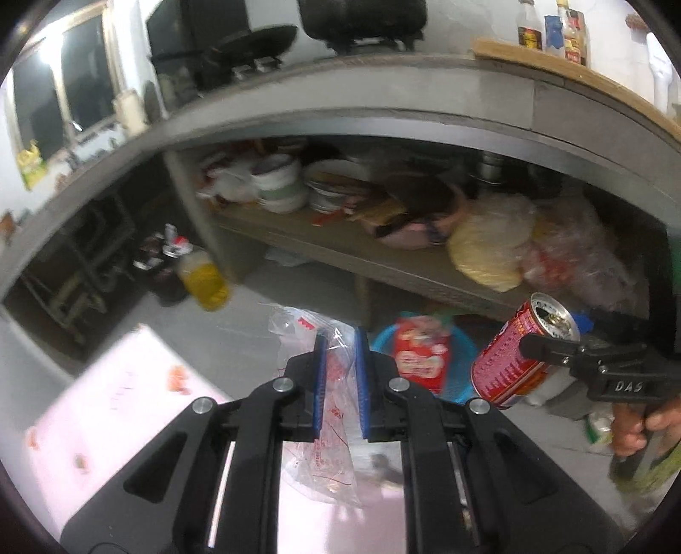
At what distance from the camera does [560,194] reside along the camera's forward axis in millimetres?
386

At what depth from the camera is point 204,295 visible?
100.1cm

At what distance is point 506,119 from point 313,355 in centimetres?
26.9

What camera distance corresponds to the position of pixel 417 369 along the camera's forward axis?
0.59 meters

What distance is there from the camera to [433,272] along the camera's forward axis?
535mm

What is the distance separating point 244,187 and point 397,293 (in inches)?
26.69

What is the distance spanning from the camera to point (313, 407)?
74mm

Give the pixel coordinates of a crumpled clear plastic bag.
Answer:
(330, 409)

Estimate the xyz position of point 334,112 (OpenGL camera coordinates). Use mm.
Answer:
(-9, 208, -299)

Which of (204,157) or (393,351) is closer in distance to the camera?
(393,351)

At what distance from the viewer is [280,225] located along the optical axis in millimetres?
759

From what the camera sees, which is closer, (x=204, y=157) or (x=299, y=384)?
(x=299, y=384)

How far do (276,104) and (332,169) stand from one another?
443mm

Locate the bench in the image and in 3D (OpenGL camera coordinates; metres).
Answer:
[341, 115], at (0.000, 0.202, -0.298)

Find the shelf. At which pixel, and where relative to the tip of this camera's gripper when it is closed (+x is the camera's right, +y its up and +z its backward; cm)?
(332, 252), offset (-2.2, 8.2, -51.5)

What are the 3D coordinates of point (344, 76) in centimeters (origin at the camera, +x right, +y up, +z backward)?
(0.4, 23.2, -25.0)

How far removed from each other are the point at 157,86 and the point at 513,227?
1582 mm

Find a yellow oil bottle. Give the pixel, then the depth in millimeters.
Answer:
(207, 277), 981 millimeters

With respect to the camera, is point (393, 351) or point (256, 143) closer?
point (393, 351)

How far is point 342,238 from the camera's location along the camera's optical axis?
66.5 centimetres

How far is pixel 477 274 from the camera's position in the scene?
49.0 cm
